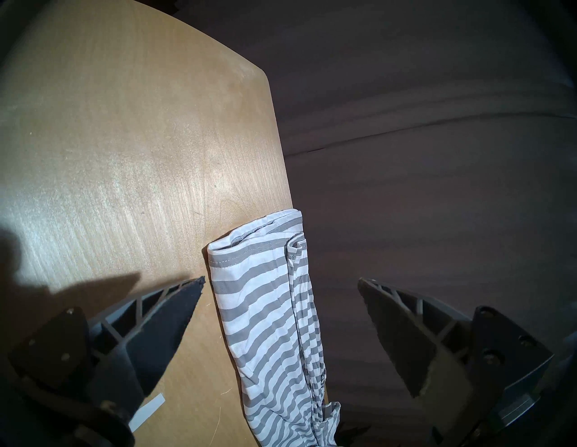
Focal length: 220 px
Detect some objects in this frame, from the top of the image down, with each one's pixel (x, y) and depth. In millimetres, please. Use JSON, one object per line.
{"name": "gray white striped cloth", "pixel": [262, 286], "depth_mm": 302}
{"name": "white paper strip", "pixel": [144, 412], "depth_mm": 135}

